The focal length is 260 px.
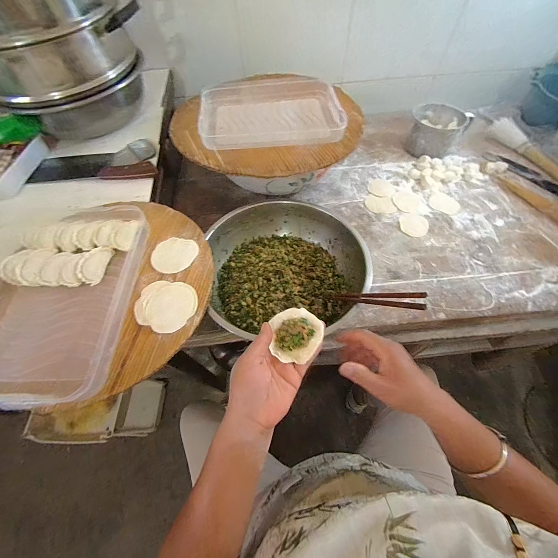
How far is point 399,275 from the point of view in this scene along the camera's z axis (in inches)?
22.07

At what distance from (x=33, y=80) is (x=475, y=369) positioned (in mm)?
1650

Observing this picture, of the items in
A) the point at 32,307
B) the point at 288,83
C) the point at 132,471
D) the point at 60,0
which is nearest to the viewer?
the point at 32,307

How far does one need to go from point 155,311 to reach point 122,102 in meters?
0.566

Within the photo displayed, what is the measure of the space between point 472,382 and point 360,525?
115.6cm

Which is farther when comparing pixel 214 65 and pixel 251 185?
pixel 214 65

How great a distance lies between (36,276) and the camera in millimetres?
405

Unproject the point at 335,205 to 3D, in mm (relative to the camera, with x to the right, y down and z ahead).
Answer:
(146, -192, 668)

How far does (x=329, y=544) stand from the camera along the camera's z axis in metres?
0.219

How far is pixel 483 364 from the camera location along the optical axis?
1.087m

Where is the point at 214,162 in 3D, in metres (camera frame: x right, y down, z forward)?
(-0.129, -0.234, 0.517)

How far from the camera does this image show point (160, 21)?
0.708 metres

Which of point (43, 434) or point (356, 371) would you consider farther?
point (43, 434)

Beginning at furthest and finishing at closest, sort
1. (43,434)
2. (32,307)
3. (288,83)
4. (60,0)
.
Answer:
1. (43,434)
2. (288,83)
3. (60,0)
4. (32,307)

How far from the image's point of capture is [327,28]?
76.7 centimetres

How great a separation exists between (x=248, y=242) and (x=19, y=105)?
0.553 metres

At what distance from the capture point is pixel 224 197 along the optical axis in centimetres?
69.0

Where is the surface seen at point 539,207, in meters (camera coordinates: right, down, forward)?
(0.650, -0.179, 0.643)

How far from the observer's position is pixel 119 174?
1.793 feet

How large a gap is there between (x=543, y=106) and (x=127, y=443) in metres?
1.822

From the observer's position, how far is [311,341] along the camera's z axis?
0.321 meters

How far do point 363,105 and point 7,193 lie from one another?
3.422ft

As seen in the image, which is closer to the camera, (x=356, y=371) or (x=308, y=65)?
(x=356, y=371)
